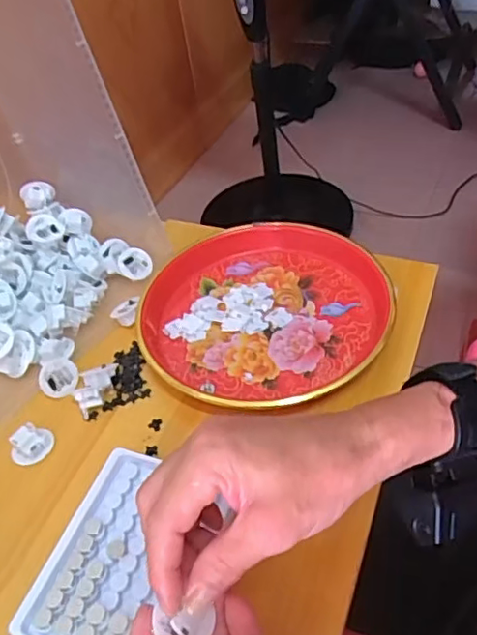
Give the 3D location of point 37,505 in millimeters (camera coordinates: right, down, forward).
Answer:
(-145, 137, 435)

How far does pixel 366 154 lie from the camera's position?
150.8 cm

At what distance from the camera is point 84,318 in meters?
0.536

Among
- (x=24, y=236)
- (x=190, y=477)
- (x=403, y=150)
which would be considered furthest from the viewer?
(x=403, y=150)

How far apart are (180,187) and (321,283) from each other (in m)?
1.171

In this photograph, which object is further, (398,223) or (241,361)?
(398,223)

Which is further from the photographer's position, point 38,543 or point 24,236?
point 24,236

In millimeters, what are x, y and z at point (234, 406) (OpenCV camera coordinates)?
(-2, 66, 439)

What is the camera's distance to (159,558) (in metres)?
0.287

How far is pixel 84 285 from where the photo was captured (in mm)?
547

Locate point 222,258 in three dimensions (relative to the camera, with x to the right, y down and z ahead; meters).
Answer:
(-0.015, -0.059, 0.587)

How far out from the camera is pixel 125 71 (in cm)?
136.2

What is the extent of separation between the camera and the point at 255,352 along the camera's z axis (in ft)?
1.658

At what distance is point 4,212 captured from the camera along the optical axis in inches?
21.80

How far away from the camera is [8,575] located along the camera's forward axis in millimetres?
404

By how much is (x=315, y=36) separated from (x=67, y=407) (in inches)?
61.63

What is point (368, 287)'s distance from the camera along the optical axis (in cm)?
53.4

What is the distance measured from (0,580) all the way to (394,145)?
1419 mm

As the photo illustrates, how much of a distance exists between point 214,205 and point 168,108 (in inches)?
13.17

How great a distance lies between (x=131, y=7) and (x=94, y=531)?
1.111m

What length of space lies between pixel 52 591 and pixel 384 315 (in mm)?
330

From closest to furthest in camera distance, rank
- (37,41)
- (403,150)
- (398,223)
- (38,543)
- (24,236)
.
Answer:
(38,543) < (37,41) < (24,236) < (398,223) < (403,150)

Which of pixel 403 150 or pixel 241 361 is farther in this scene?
pixel 403 150
